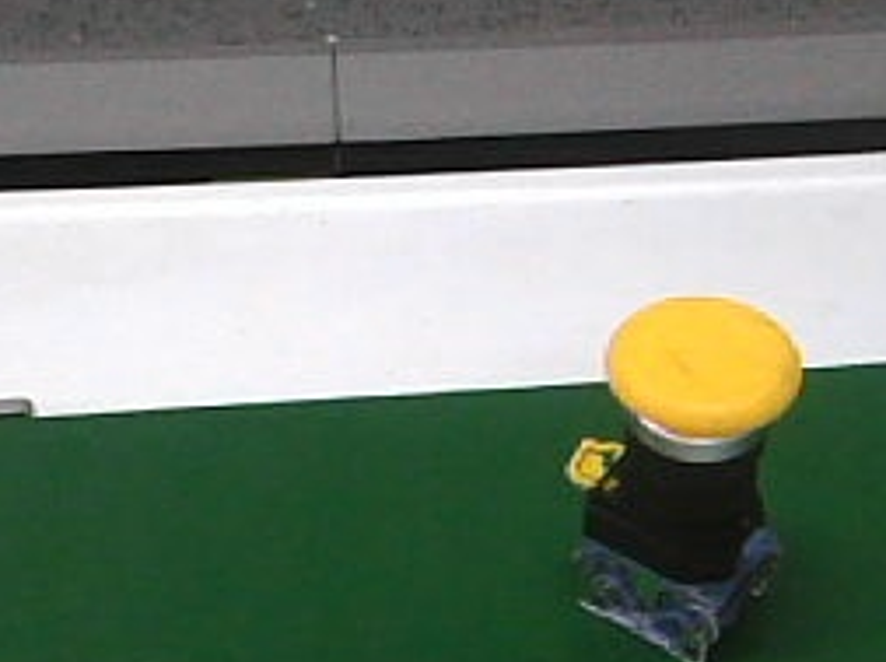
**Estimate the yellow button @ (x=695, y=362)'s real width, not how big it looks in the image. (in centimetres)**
3.7 centimetres

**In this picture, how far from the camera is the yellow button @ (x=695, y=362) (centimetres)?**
33.1 centimetres

